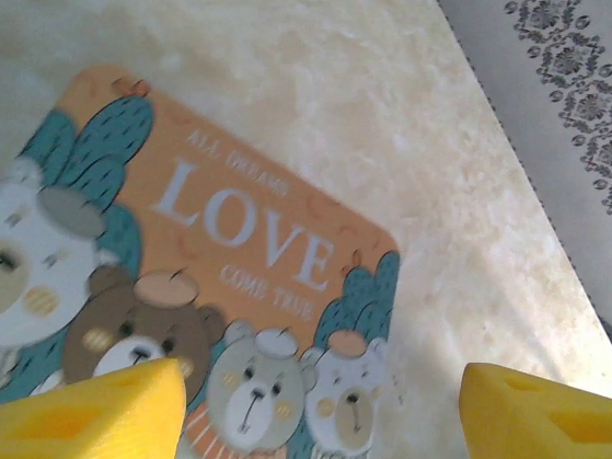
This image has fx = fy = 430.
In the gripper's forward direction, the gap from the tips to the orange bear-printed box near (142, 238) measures 72 millimeters.
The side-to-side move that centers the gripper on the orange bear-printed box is 67 millimeters left.
